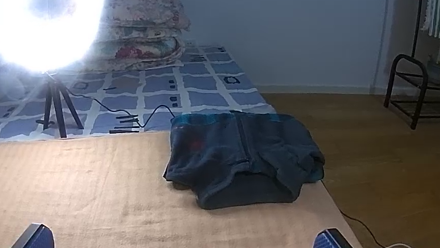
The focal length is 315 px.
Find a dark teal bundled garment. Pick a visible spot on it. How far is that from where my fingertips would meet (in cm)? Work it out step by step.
Where the fingertips would meet: pixel (184, 217), depth ≈ 12.9 cm
Dark teal bundled garment: pixel (241, 162), depth ≈ 56.9 cm
Forward = object depth - fingertip depth = 56.9 - 12.9 = 44.0 cm
Right of the fingertips ≈ 11.0 cm
Down from the fingertips ≈ 2.3 cm
Total distance = sqrt(forward^2 + right^2 + down^2) = sqrt(44.0^2 + 11.0^2 + 2.3^2) = 45.4 cm
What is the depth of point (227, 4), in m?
1.700
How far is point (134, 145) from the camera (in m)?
0.746
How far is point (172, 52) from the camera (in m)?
1.327
